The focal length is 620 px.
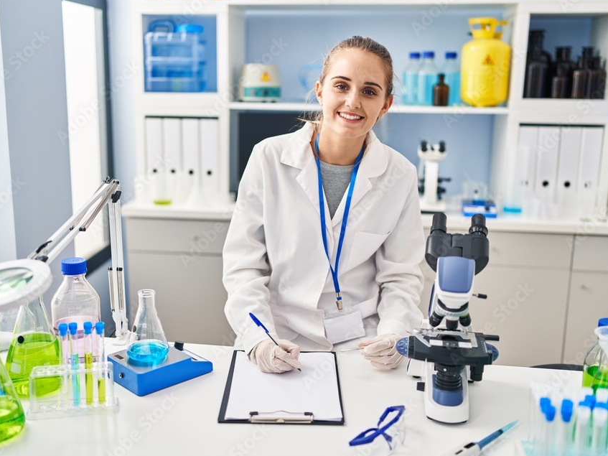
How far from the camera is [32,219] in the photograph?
2.30 meters

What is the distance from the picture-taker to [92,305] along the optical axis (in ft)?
4.16

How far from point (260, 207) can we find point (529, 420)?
952mm

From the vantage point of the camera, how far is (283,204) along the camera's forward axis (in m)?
1.73

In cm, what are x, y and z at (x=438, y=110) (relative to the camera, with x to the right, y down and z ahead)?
(59, -52, 274)

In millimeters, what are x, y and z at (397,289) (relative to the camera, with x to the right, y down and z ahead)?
(254, 166, 1698)

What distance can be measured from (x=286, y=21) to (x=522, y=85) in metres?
1.17

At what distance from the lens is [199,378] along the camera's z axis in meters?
1.30

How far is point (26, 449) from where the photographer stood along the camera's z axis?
103cm

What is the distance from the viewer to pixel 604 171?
8.95 feet

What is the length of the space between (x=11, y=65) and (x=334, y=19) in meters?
1.56

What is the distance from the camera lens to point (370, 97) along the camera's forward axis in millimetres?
1637

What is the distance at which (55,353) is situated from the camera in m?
1.22

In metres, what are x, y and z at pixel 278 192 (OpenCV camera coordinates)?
(-0.07, -0.10, 1.75)

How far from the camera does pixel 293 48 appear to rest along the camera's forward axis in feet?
10.1

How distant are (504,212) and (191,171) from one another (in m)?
1.44

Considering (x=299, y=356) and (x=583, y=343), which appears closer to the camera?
(x=299, y=356)

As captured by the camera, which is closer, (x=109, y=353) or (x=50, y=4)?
(x=109, y=353)

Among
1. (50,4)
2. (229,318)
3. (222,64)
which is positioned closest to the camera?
(229,318)

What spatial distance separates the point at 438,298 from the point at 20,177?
1685 mm

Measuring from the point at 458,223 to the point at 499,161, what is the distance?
0.44 metres

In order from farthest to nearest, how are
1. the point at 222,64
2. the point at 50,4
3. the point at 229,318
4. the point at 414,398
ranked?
the point at 222,64, the point at 50,4, the point at 229,318, the point at 414,398
